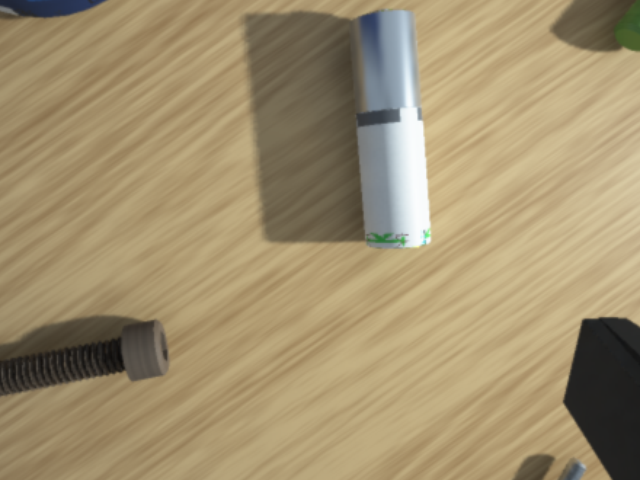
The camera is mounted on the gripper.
camera to the bolt located at (76,364) distance pls
A: 2.5 centimeters
B: 26.5 centimeters
C: 5.5 centimeters
D: 12.1 centimeters
D
If I'm looking through this camera, how far away is the spot at pixel (32,432)?
A: 55.1 centimeters
B: 26.8 centimeters
C: 13.0 centimeters
C
Where along the depth axis is the battery located at (390,128), counting from the camera?
A: 12.0 centimeters
B: 19.4 centimeters
A
